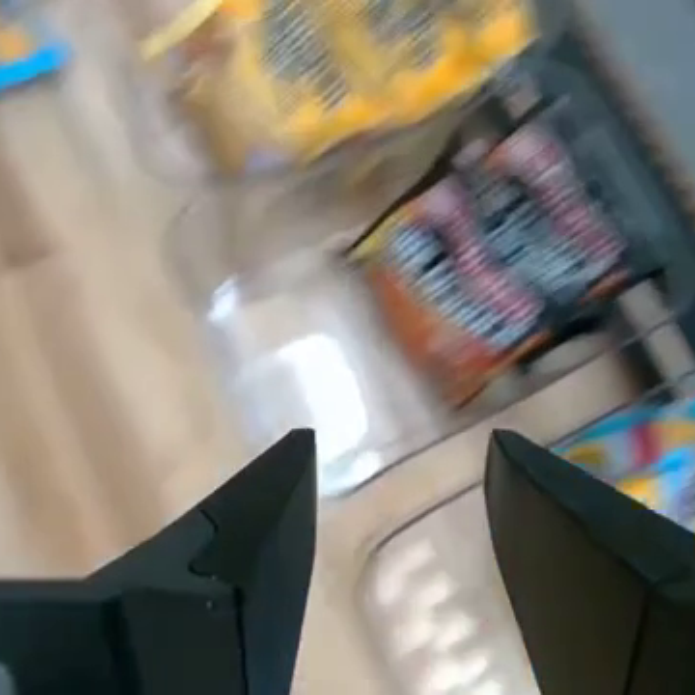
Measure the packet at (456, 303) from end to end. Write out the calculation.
Actual span ≈ 11.9 cm
Edges: (389, 211), (505, 370)
Span in pixels = sqrt((505 - 389)^2 + (370 - 211)^2) = 197 px
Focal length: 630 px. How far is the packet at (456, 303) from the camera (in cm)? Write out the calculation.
Distance from the camera = focal length * actual span / span in pixels = 630 * 11.9 / 197 = 38.1 cm
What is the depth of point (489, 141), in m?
0.392
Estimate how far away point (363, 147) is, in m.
0.399
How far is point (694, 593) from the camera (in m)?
0.055
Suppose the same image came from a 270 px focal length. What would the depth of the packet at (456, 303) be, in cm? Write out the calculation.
Distance from the camera = focal length * actual span / span in pixels = 270 * 11.9 / 197 = 16.3 cm
